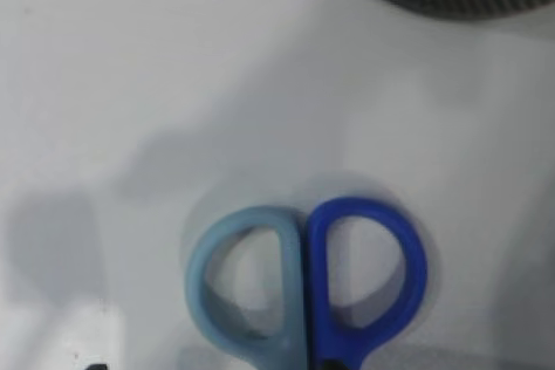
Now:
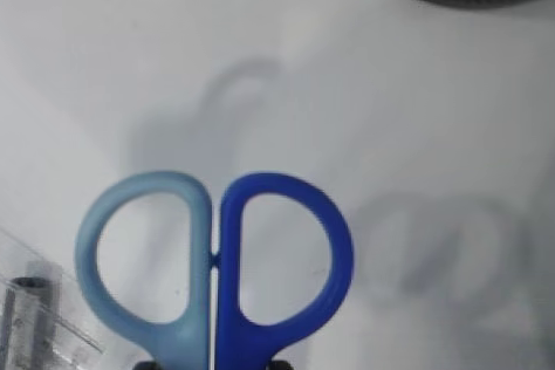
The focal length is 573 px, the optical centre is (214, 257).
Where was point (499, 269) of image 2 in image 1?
[470, 338]
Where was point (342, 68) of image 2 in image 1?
[290, 84]
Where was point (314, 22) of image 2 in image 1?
[256, 23]
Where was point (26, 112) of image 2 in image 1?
out of view
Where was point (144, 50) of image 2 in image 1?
[32, 45]
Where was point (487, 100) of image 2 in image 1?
[465, 133]
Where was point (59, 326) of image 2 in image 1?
out of view
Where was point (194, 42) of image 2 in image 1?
[100, 38]
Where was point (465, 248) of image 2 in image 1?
[432, 312]
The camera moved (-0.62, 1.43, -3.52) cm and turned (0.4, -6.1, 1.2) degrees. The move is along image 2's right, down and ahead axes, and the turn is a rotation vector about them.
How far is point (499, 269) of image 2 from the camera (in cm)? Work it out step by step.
Same point in image 1: (470, 338)
Lens distortion: small
Without the rotation = (470, 338) rotated by (-0.4, 6.1, -1.2) degrees = (549, 340)
Disparity in y = 340 − 269 = 71 px
Pixels from centre = 340 − 257 = 83 px
Depth = (focal length × move down − pixels from centre × move ahead) / disparity = (573 × 1.43 − 83 × (-3.52)) / 71 = (819.39 − (-292.16)) / 71 = 1111.55 / 71 = 15.7 cm
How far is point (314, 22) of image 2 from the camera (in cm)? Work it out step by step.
Same point in image 1: (256, 23)
Lens distortion: small
Without the rotation = (256, 23) rotated by (-0.4, 6.1, -1.2) degrees = (313, 23)
Disparity in x = 313 − 314 = -1 px, too small to triangulate
Estimated depth ≈ 15.1 cm
